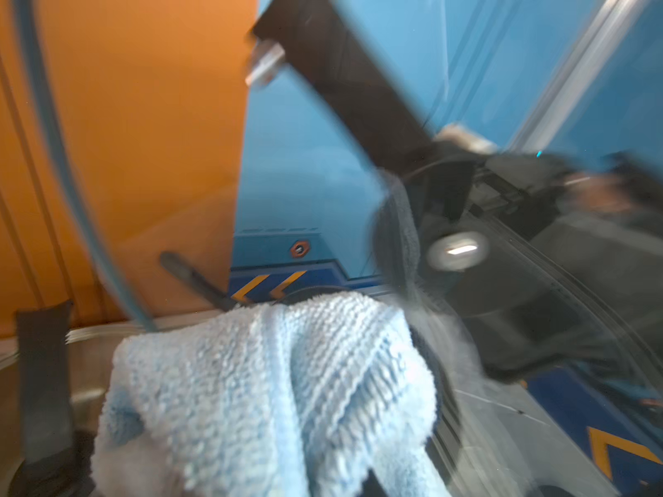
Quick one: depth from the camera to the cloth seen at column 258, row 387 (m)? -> 0.067 meters
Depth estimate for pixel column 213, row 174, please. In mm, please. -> 383 millimeters
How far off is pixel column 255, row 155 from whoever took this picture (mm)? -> 397 millimeters
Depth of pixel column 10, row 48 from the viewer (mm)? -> 223 millimeters
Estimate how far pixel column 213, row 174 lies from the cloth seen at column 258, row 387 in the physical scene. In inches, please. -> 14.7 inches
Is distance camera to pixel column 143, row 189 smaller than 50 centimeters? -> yes
